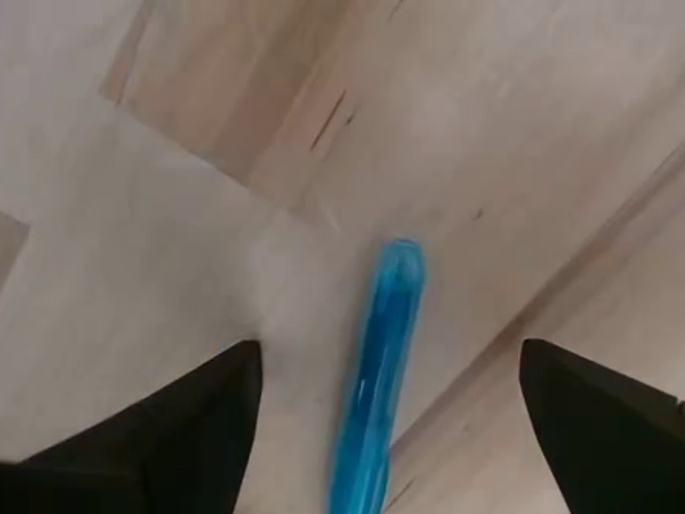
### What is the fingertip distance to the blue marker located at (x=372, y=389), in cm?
0.8 cm

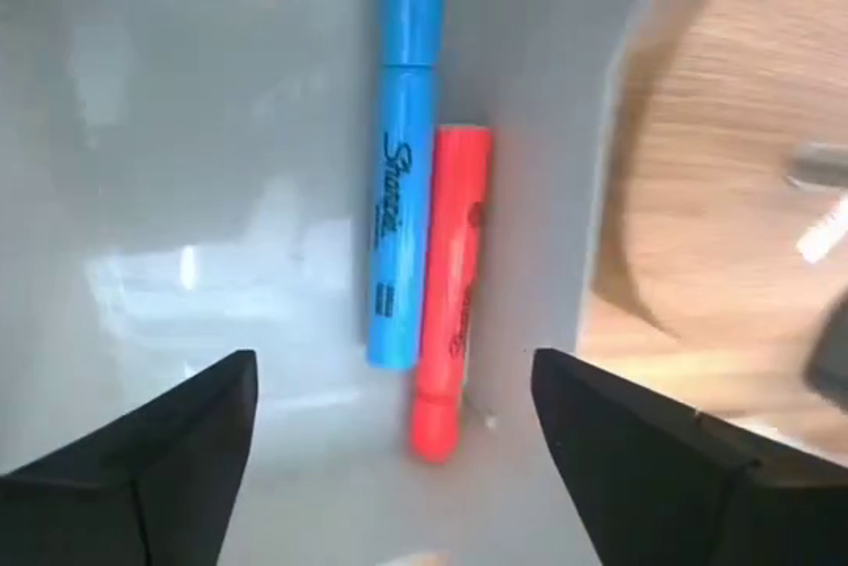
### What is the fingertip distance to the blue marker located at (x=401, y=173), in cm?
6.4 cm

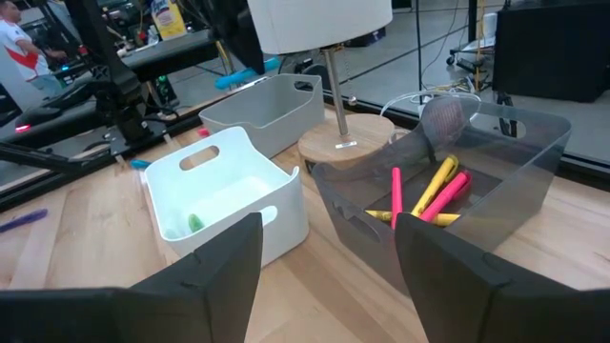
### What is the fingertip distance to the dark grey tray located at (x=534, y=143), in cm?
27.7 cm

